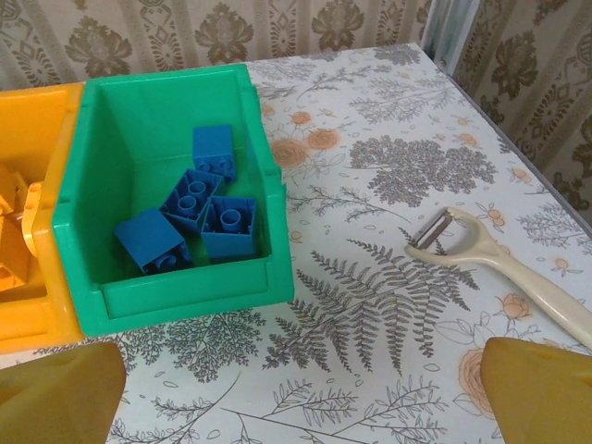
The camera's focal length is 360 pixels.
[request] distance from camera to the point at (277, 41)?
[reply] 44.7 cm
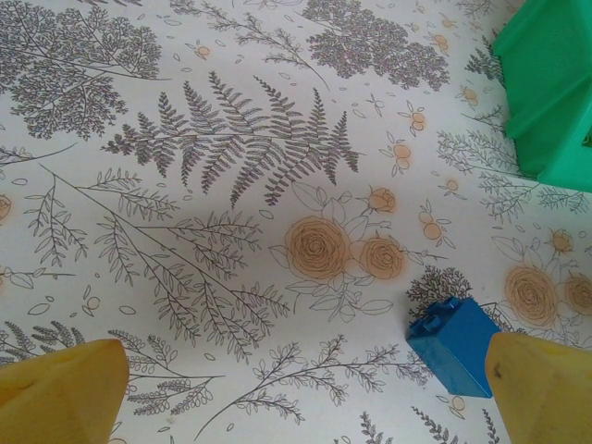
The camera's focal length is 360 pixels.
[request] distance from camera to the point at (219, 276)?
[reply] 19.6 cm
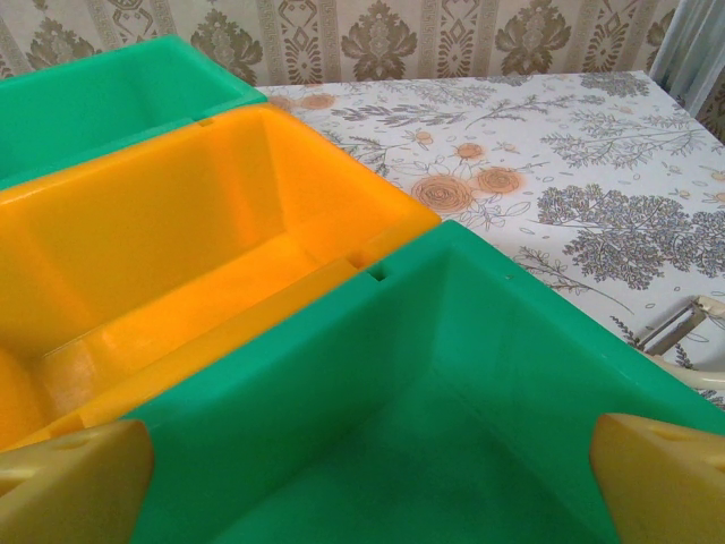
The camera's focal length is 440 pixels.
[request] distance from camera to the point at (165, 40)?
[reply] 27.0 cm
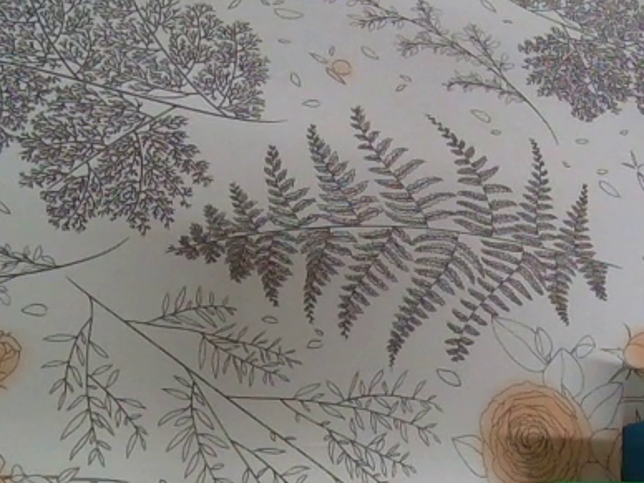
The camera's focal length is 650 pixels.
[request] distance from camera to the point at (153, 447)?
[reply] 19.8 cm
